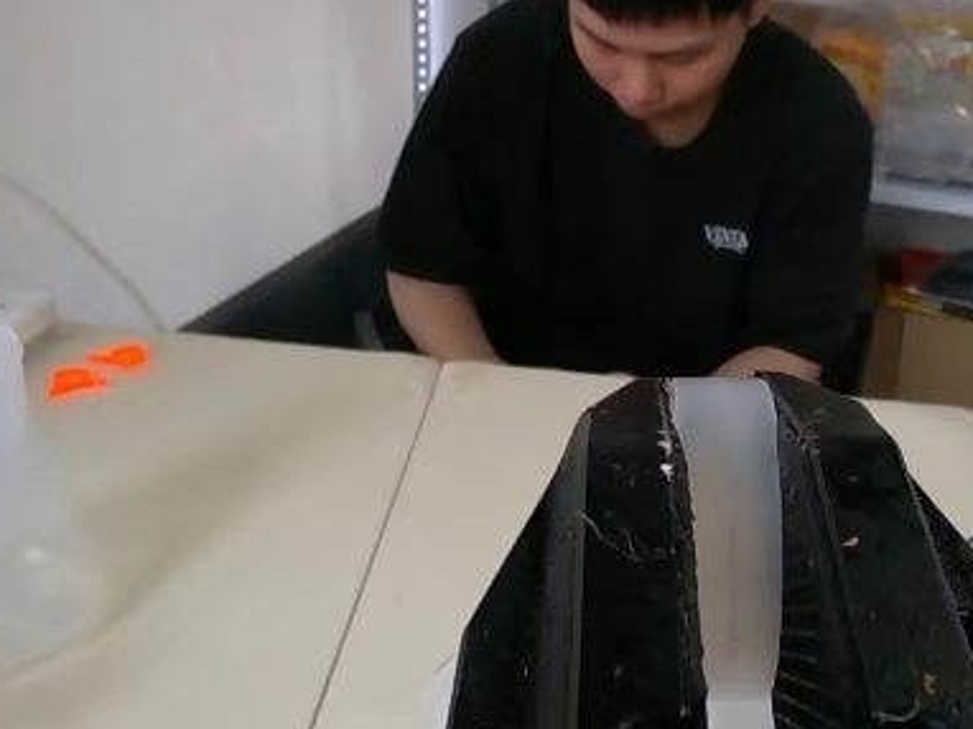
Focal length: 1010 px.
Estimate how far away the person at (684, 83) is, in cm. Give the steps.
Physical span ≈ 39.4 cm
Opposite edges: (444, 64), (856, 97)
Span in the image = √((856 - 444)² + (97 - 64)²) = 413 px
Distance from the camera = focal length × physical span / span in the image = 1010 × 39.4 / 413 = 96.4 cm
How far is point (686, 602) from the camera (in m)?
0.064
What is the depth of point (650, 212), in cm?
95.8
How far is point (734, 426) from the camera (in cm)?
9.2
